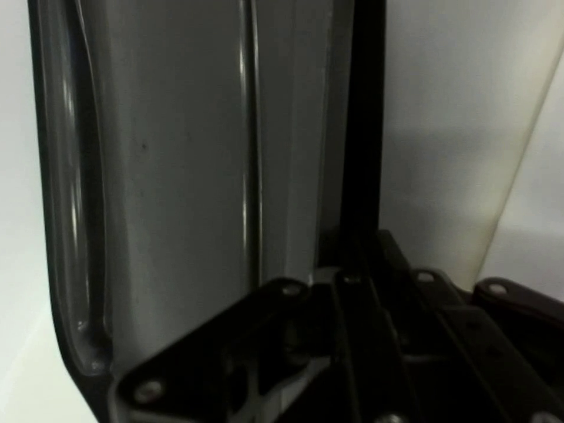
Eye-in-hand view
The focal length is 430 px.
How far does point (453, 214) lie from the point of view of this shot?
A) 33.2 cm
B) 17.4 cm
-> A
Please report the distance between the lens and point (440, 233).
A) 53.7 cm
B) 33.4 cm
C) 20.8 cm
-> B
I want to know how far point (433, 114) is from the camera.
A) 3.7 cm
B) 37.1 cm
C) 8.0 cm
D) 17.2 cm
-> B
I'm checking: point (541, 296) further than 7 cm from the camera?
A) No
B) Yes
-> B
